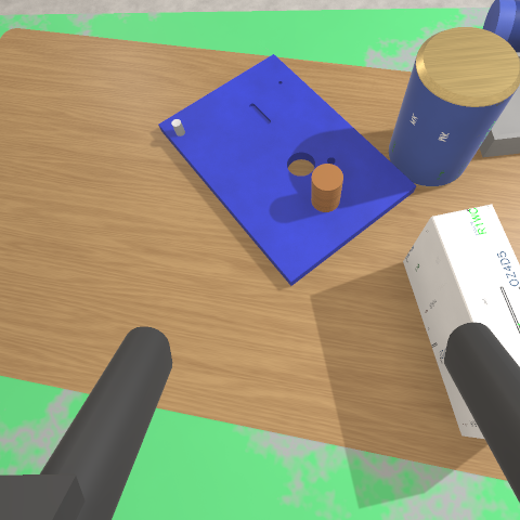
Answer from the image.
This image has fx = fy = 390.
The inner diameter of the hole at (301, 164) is 2.7 cm.
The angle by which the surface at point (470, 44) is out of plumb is 90 degrees.
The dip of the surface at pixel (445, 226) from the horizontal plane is 0 degrees.
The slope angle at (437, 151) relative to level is 90 degrees.
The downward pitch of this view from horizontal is 68 degrees.
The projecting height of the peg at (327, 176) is 3.6 cm.
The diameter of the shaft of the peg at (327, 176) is 2.6 cm.
